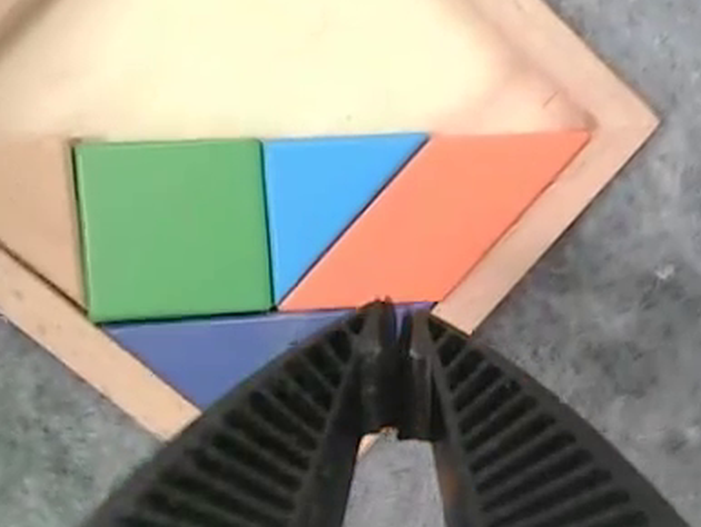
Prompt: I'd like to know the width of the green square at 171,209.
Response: about 1.4 inches

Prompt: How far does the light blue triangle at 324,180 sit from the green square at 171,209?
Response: about 1.2 inches

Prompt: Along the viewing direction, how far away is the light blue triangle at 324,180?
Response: about 6.8 inches

